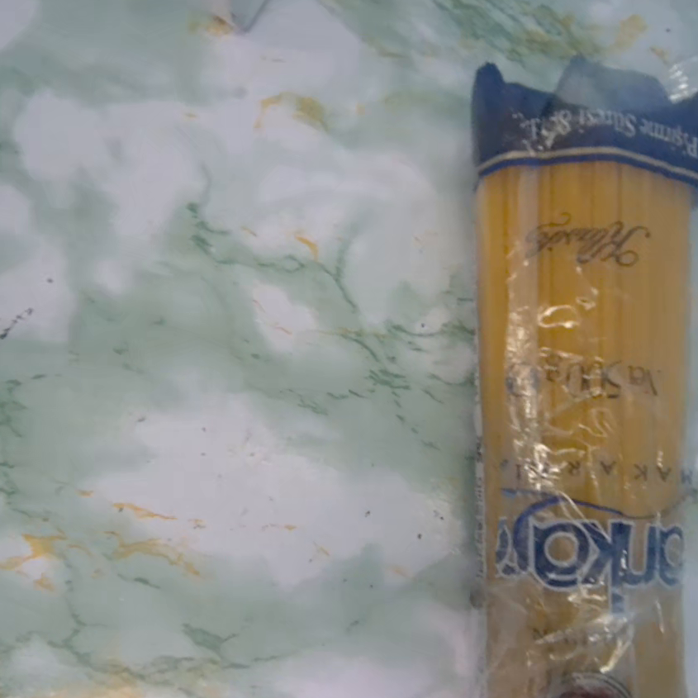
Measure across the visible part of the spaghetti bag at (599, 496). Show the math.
Actual size ≈ 5.6 cm
Edge pixels: (479, 496), (683, 496)
Size in the image = 683 - 479 = 204 px
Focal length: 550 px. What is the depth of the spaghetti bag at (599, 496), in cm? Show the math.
Distance = focal length × actual size / size in the image = 550 × 5.6 / 204 = 15.1 cm
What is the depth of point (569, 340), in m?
0.151
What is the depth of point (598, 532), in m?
0.148
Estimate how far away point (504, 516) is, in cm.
15.5
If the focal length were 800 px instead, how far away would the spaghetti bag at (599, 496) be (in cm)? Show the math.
Distance = focal length × actual size / size in the image = 800 × 5.6 / 204 = 22.0 cm
